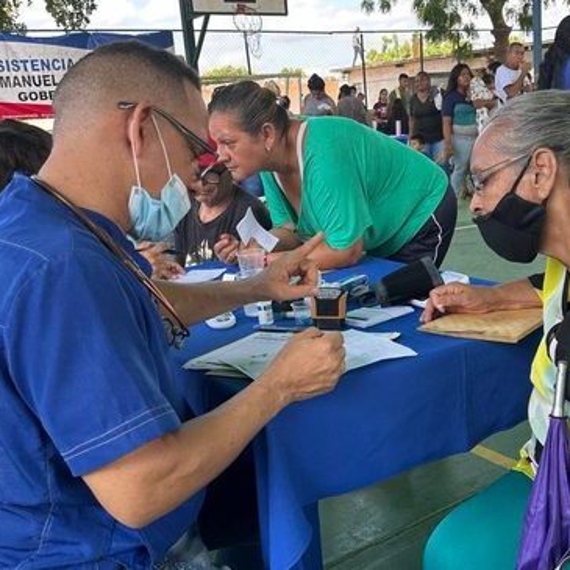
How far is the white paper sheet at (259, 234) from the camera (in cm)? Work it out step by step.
Endpoints: (241, 218), (271, 251)
Physical span ~ 16.6 cm
Span in the image = sqrt((271 - 241)**2 + (251 - 218)**2) = 45 px
Focal length ~ 690 px
Depth = focal length * physical span / span in the image = 690 * 16.6 / 45 = 254.5 cm
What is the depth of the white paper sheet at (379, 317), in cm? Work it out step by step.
Endpoints: (346, 321), (413, 307)
Physical span ~ 18.4 cm
Span in the image = sqrt((413 - 346)**2 + (321 - 307)**2) = 68 px
Depth = focal length * physical span / span in the image = 690 * 18.4 / 68 = 186.7 cm
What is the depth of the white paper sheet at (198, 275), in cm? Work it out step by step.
Endpoints: (171, 281), (225, 269)
Physical span ~ 20.4 cm
Span in the image = sqrt((225 - 171)**2 + (281 - 269)**2) = 55 px
Depth = focal length * physical span / span in the image = 690 * 20.4 / 55 = 255.9 cm
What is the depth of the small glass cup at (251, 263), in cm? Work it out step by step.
Endpoints: (251, 248), (251, 276)
Physical span ~ 9.7 cm
Span in the image = 276 - 248 = 28 px
Depth = focal length * physical span / span in the image = 690 * 9.7 / 28 = 239.0 cm
